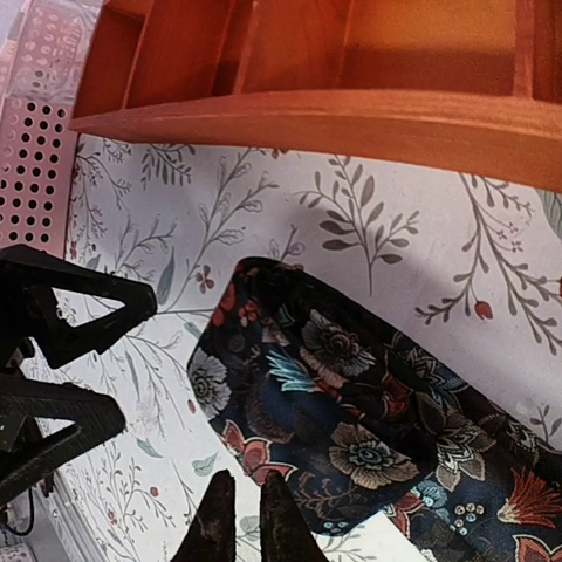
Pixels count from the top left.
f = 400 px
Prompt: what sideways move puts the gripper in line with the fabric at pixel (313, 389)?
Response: 1.8 centimeters right

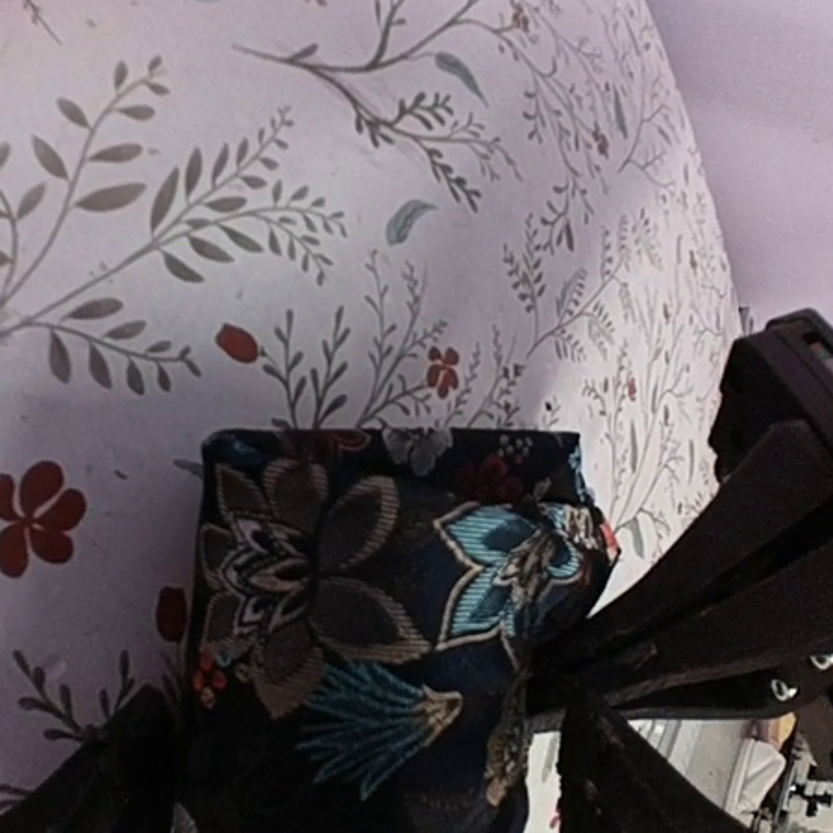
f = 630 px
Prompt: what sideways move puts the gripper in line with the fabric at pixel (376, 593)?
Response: 0.1 centimeters right

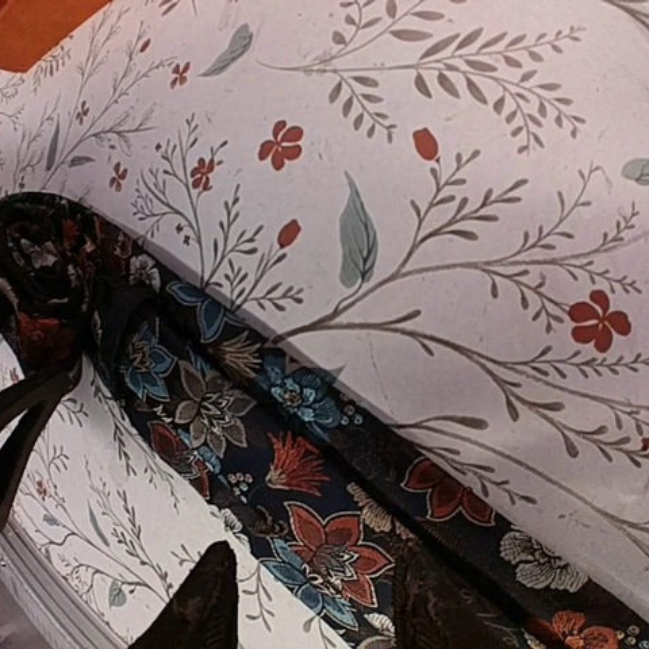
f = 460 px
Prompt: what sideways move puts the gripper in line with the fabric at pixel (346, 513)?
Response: 1.0 centimeters right

